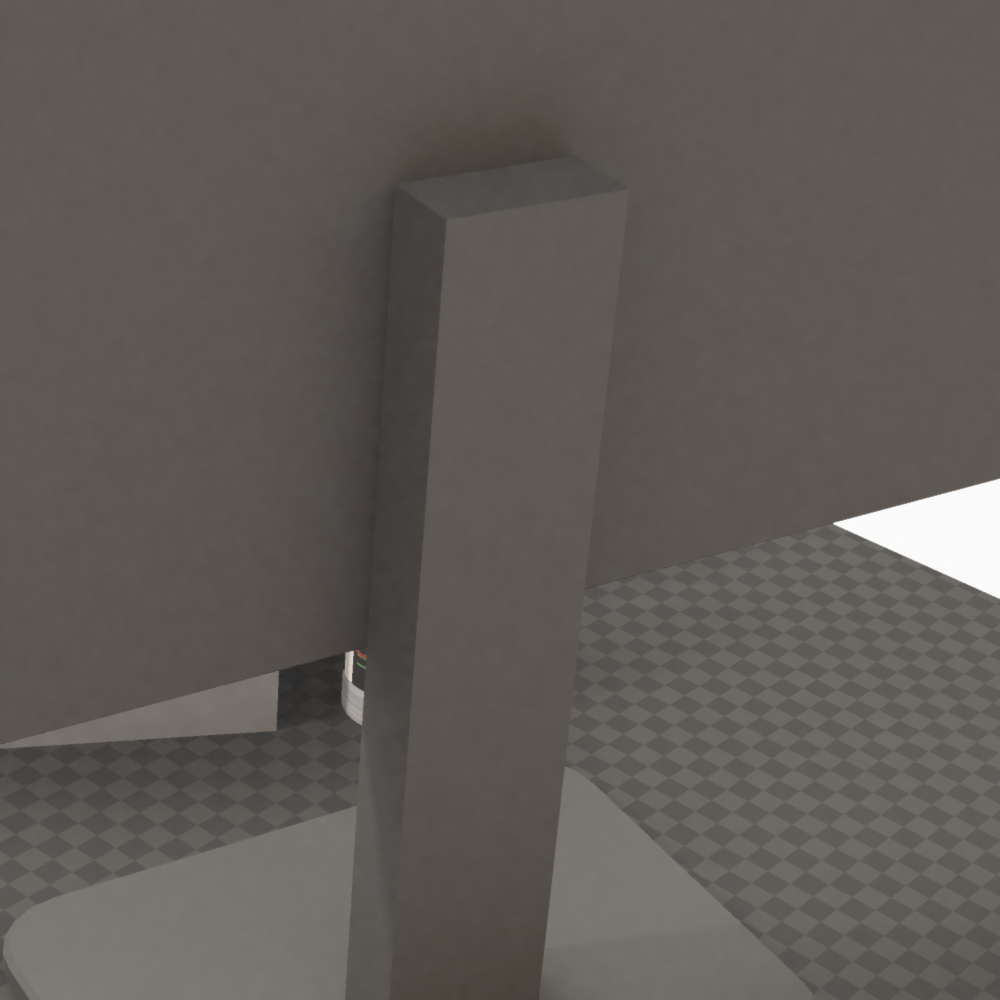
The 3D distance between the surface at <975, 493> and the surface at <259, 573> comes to 184 cm.
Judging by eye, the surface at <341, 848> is 81 cm from the camera.
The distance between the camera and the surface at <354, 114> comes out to 60 cm.
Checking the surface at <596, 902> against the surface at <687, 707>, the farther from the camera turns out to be the surface at <687, 707>.
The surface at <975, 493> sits 241 cm from the camera.
